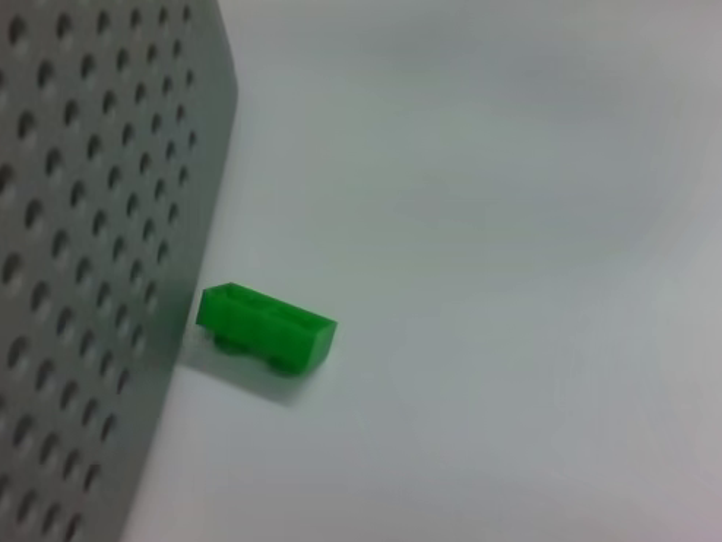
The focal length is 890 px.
<question>So how far is the green block near (266, 329) from the surface at (610, 330)? Answer in centimeters. A rough figure will do. Digits only. Write "not visible" for anything that's not in the picture.</question>
<answer>8</answer>
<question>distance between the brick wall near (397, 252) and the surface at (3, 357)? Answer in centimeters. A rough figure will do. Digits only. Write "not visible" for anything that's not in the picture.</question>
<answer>not visible</answer>
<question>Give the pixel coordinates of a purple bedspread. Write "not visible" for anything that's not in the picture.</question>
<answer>not visible</answer>
<question>Find the perforated bin wall. Give the pixel, then the depth in centimeters. Write "not visible" for anything that's not in the picture.</question>
<answer>(24, 196), 14 centimetres</answer>
